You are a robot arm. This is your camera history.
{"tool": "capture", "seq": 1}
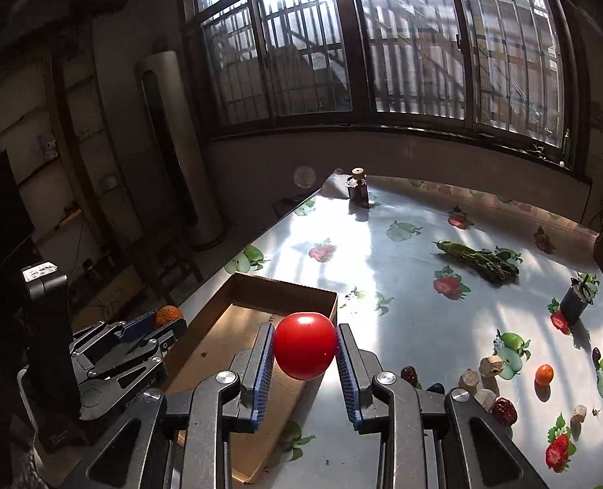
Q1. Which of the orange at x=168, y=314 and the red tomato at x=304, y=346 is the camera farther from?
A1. Looks like the orange.

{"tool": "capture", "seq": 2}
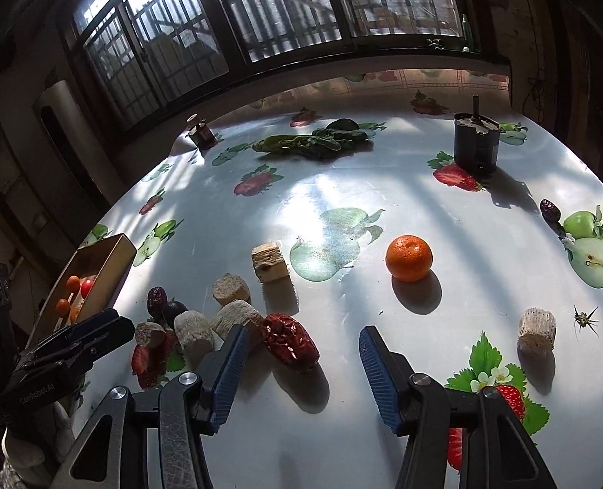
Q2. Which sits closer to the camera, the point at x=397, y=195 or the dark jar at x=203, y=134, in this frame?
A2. Should be the point at x=397, y=195.

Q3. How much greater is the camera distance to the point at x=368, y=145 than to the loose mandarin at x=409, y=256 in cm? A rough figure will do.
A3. Estimated 18 cm.

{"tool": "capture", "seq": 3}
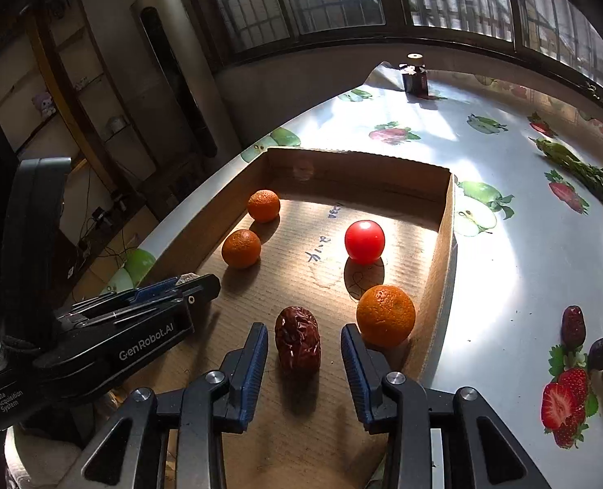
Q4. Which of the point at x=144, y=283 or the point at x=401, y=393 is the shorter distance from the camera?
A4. I'd say the point at x=401, y=393.

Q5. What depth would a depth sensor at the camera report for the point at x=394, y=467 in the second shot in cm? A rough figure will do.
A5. 9 cm, roughly.

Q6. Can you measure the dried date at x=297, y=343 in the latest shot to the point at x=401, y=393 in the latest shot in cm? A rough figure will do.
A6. Roughly 7 cm.

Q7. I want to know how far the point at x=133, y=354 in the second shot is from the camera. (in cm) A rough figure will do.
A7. The depth is 19 cm.

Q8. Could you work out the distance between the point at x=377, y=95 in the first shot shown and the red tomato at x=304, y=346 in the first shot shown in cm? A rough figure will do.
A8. I'd say 150 cm.

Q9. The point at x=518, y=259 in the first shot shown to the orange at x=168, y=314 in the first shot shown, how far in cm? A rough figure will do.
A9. That's roughly 65 cm.

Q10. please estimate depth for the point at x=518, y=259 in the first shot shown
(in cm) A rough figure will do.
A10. It's roughly 41 cm from the lens.

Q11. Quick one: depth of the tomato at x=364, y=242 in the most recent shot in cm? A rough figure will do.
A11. Maybe 17 cm.

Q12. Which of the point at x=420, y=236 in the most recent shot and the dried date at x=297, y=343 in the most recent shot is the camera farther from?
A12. The point at x=420, y=236 in the most recent shot is deeper.

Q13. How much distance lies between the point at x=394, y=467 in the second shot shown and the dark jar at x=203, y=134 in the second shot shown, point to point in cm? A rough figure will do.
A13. roughly 72 cm

